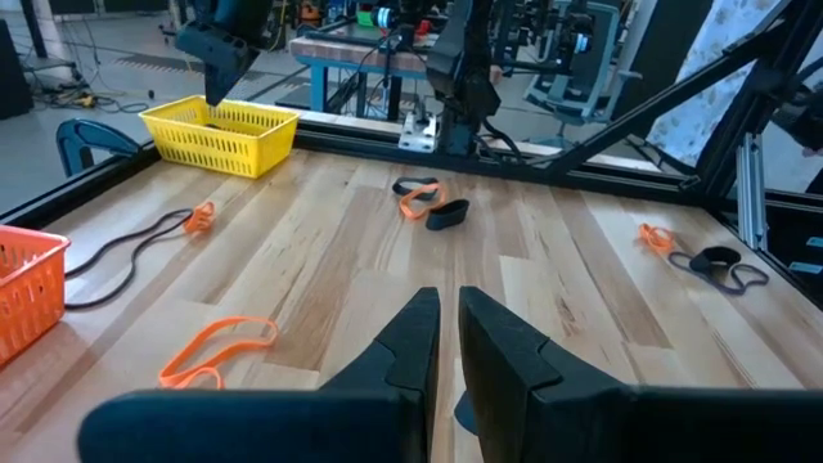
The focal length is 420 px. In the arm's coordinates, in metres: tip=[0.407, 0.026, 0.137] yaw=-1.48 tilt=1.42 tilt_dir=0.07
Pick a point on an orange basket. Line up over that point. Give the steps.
Orange basket: at (32, 250)
Spot straight below the gripper: below the image
Offset right in the image: about -0.243 m
Offset up in the image: about 0.136 m
Image right, in the arm's axes = (cos(yaw), sin(yaw)) = (cos(-1.48), sin(-1.48)) = (0.091, -0.996)
Image up, in the arm's axes = (-sin(yaw), cos(yaw)) = (0.996, 0.091)
Move = offset right * image right + offset up * image up = -0.243 * (0.091, -0.996) + 0.136 * (0.996, 0.091) = (0.113, 0.254) m
Goal = tip + move = (0.407, 0.026) + (0.113, 0.254) = (0.520, 0.280) m
Distance to move = sqrt(0.113^2 + 0.254^2) = 0.278 m
Lined up before the move (within 0.02 m)? 0.278 >= 0.02, so no
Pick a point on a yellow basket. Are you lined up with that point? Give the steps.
Yellow basket: at (241, 147)
Spot straight below the gripper: below the image
Offset right in the image: about -0.194 m
Offset up in the image: about 0.360 m
Image right, in the arm's axes = (cos(yaw), sin(yaw)) = (cos(-1.48), sin(-1.48)) = (0.091, -0.996)
Image up, in the arm's axes = (-sin(yaw), cos(yaw)) = (0.996, 0.091)
Move = offset right * image right + offset up * image up = -0.194 * (0.091, -0.996) + 0.360 * (0.996, 0.091) = (0.341, 0.226) m
Goal = tip + move = (0.407, 0.026) + (0.341, 0.226) = (0.748, 0.252) m
Distance to move = sqrt(0.341^2 + 0.226^2) = 0.409 m
Lined up (within 0.02 m)? 0.409 >= 0.02, so no
